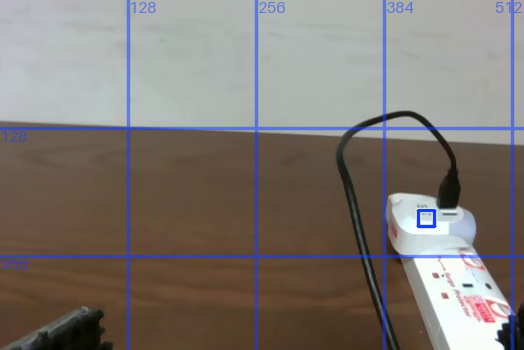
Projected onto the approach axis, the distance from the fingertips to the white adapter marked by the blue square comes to two hundred thirty-one millimetres.
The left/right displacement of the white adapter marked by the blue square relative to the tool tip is one hundred seven millimetres right.
